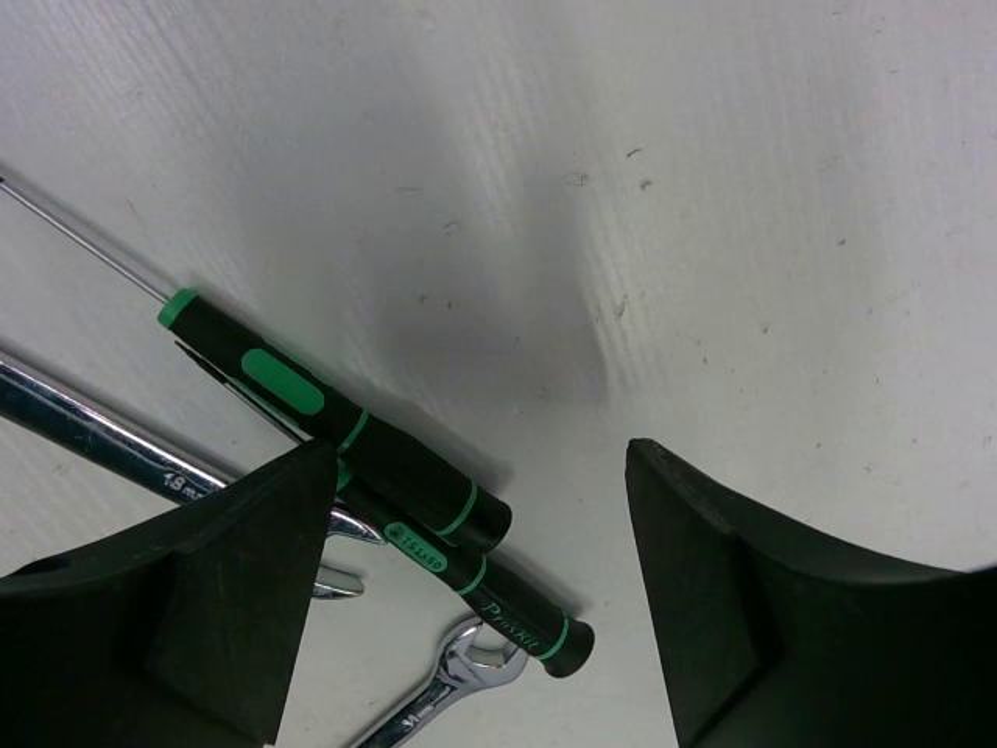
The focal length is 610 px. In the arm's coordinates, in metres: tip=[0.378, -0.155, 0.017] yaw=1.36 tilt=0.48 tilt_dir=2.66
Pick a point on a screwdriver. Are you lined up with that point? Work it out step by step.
Screwdriver: pixel (393, 460)
Spot straight below the gripper: (473, 423)
Offset right in the picture ≈ -0.021 m
Offset up in the picture ≈ -0.003 m
Picture right, in the arm's axes = (cos(yaw), sin(yaw)) = (cos(1.36), sin(1.36)) = (0.209, 0.978)
Picture up, in the arm's axes = (-sin(yaw), cos(yaw)) = (-0.978, 0.209)
Move = offset right × picture right + offset up × picture up = -0.021 × (0.209, 0.978) + (-0.003) × (-0.978, 0.209) = (-0.001, -0.021) m
Target = tip + move = (0.378, -0.155) + (-0.001, -0.021) = (0.377, -0.176) m
Length of the move = √((-0.001)² + (-0.021)²) = 0.021 m
Lined up (within 0.02 m)? 0.021 ≥ 0.02, so no
